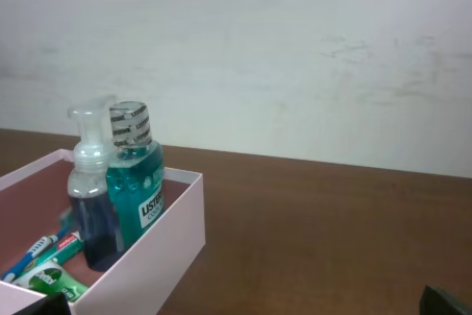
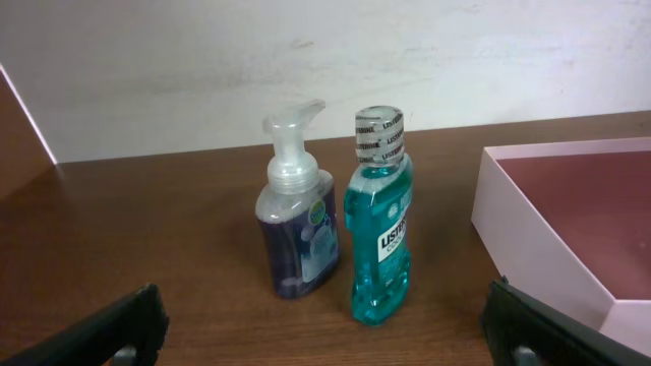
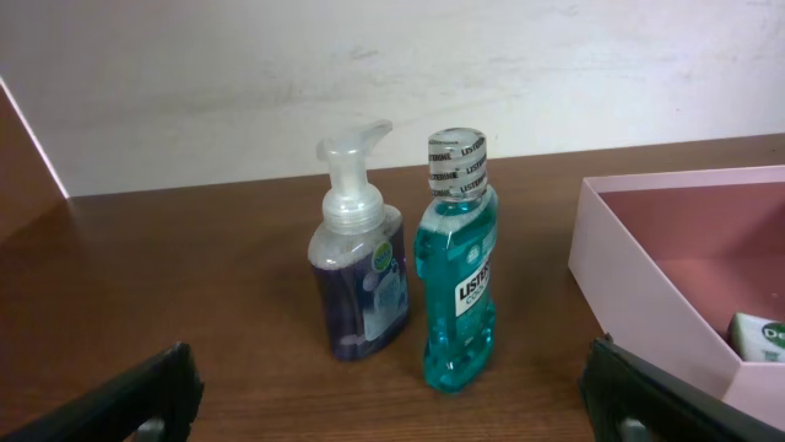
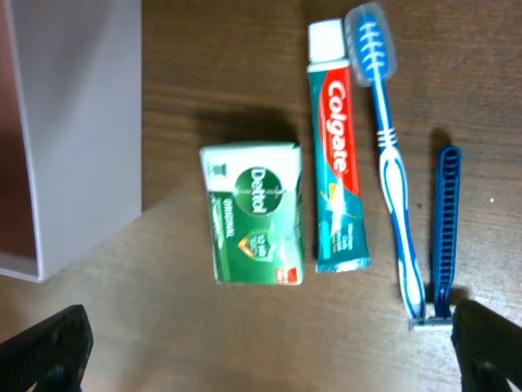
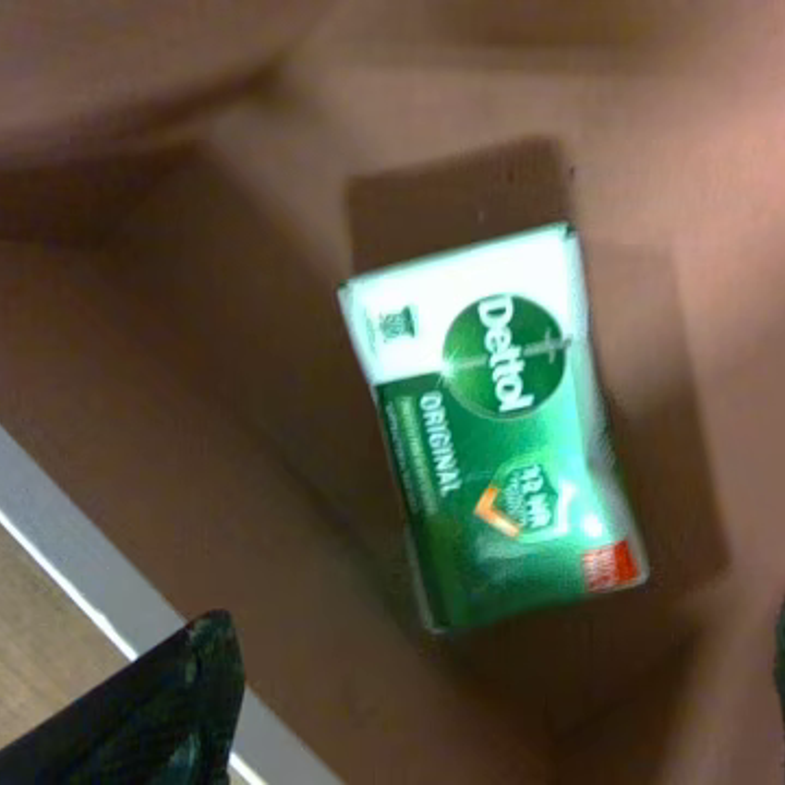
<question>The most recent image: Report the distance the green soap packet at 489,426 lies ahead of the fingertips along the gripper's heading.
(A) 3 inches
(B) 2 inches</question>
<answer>(A)</answer>
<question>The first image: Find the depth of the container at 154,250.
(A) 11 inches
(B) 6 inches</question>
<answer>(A)</answer>
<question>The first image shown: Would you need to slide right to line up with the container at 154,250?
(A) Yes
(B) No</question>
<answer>(B)</answer>
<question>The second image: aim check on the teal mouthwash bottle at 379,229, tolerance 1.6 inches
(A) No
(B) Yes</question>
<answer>(A)</answer>
